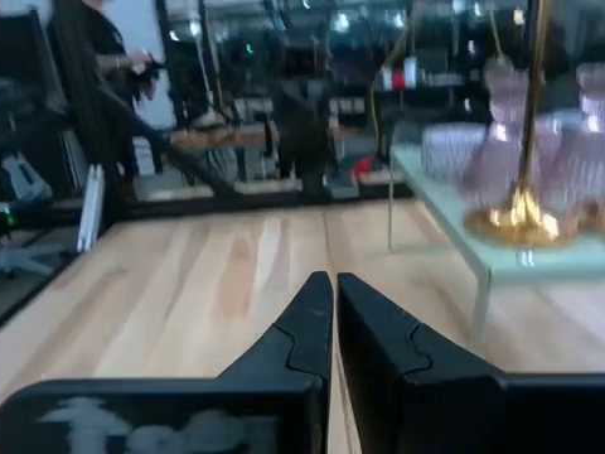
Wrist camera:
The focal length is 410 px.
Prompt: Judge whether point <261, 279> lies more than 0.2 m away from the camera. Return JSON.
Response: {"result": true}

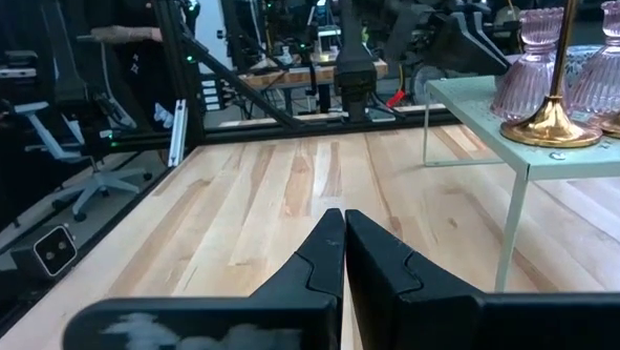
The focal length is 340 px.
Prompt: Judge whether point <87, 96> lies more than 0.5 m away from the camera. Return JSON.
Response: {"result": true}

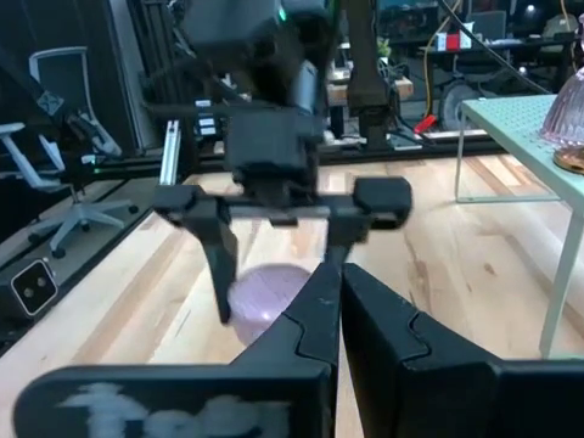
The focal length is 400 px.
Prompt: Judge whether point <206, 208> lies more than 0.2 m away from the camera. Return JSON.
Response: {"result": true}

